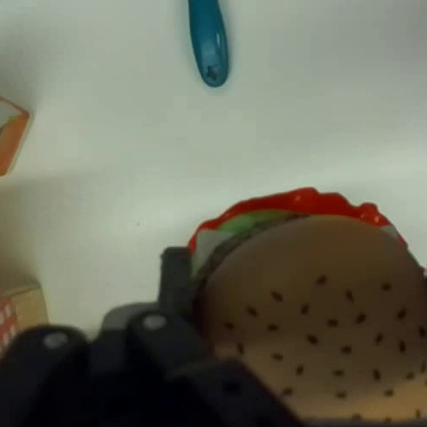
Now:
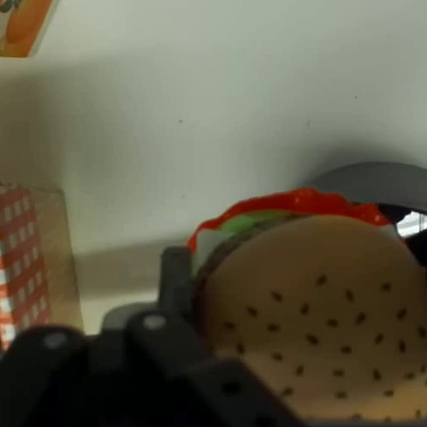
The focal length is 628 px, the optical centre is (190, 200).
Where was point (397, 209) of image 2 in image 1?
hidden
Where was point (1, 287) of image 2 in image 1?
out of view
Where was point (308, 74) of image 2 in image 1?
[241, 185]
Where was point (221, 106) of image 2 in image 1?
[170, 212]
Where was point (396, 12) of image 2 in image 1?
[309, 135]
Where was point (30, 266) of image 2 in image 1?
hidden
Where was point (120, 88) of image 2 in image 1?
[85, 198]
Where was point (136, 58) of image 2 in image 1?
[98, 173]
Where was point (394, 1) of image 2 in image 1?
[306, 126]
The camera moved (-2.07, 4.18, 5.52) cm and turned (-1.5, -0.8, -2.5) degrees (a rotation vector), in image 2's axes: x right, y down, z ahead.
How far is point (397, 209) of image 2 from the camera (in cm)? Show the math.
In image 1: hidden, so can't triangulate
Depth by eye ≈ 20.8 cm
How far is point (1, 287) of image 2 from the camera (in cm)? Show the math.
In image 1: out of view, so can't triangulate
Depth by eye ≈ 23.2 cm
